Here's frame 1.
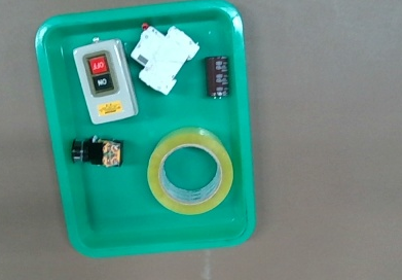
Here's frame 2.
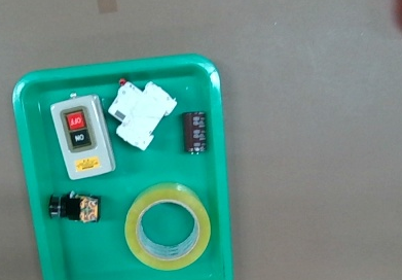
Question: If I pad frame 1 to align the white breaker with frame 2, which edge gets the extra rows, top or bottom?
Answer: top

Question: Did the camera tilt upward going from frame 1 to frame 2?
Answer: yes

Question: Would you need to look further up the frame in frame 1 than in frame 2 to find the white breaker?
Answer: yes

